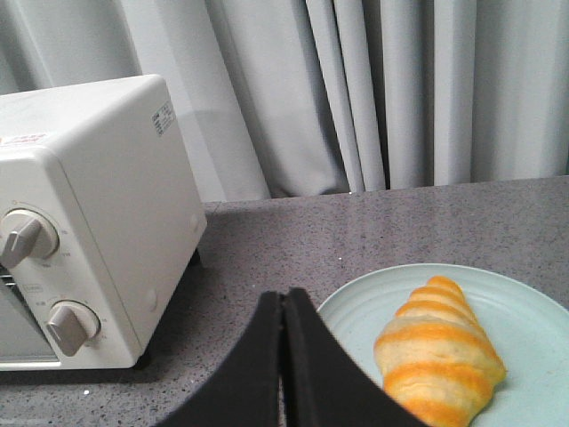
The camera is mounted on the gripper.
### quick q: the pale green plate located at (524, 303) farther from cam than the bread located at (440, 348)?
Yes.

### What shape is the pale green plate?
Round

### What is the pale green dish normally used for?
Serving food

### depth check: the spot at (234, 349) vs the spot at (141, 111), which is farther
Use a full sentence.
Of the spot at (234, 349) and the spot at (141, 111), the one with the larger depth is the spot at (141, 111).

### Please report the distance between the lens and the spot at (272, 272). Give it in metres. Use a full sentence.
From the lens, the spot at (272, 272) is about 0.464 m away.

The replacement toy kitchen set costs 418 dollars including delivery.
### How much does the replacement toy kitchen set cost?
The replacement toy kitchen set costs 418 dollars.

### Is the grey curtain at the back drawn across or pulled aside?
Drawn across

